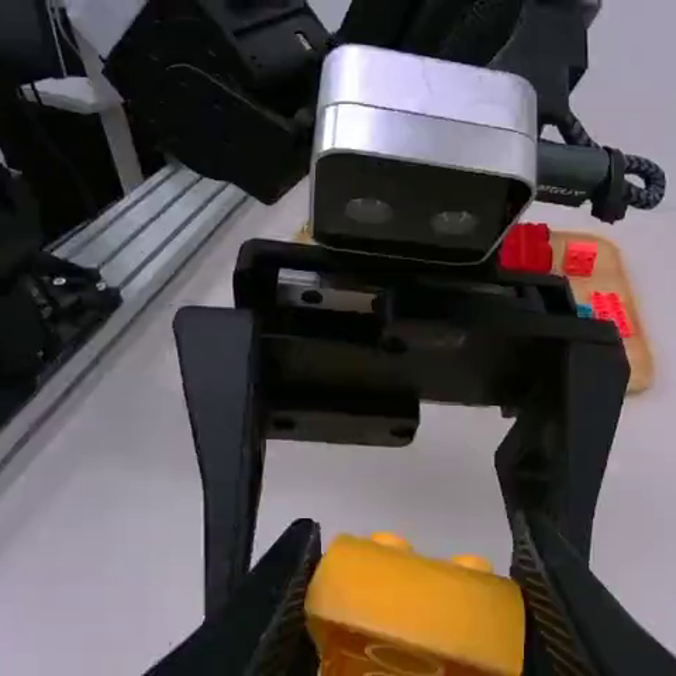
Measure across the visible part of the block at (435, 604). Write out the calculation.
Actual size ≈ 3.1 cm
Edge pixels: (304, 604), (523, 604)
Apparent size = 523 - 304 = 219 px
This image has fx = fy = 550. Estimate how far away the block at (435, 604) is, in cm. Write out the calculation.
Distance = focal length · actual size / apparent size = 550 · 3.1 / 219 = 7.8 cm
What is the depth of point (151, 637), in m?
0.318
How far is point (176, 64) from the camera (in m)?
0.189
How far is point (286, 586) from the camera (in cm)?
7.2
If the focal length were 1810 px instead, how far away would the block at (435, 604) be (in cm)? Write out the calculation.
Distance = focal length · actual size / apparent size = 1810 · 3.1 / 219 = 25.6 cm
